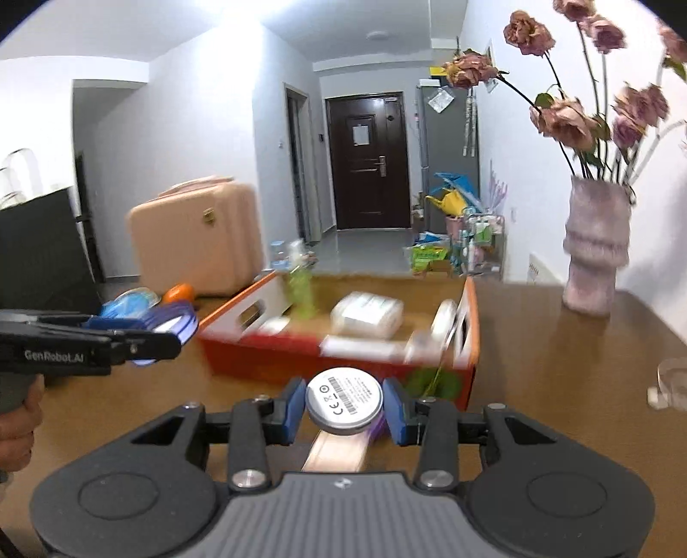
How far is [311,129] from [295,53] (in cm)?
112.9

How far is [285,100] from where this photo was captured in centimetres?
301.3

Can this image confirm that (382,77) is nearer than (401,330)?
No

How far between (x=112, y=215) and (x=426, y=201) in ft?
12.38

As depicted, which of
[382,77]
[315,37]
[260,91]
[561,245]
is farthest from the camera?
[382,77]

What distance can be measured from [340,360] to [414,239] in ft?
12.88

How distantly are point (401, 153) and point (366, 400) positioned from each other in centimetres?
478.1

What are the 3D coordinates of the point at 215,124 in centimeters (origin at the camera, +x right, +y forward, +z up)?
(-123.0, 247.0, 174.4)

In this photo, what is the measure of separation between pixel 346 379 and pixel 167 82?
377.4cm

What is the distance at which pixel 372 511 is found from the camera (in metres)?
0.05

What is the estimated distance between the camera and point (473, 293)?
0.41 metres

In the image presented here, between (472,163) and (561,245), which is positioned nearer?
(561,245)

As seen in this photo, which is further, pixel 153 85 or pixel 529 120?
pixel 153 85

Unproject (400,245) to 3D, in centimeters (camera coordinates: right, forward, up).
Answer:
(66.5, 379.7, 77.2)

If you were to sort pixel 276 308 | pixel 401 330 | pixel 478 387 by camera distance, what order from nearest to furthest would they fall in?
1. pixel 478 387
2. pixel 401 330
3. pixel 276 308

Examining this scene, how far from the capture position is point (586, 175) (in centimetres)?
38.0

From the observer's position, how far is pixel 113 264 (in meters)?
3.46

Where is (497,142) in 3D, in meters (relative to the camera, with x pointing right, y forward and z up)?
(1.058, 1.824, 1.164)

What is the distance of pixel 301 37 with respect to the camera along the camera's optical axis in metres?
2.69

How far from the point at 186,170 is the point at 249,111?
0.90m

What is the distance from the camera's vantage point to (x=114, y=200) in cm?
304.7

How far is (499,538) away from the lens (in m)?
0.04

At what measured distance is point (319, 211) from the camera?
4.23m
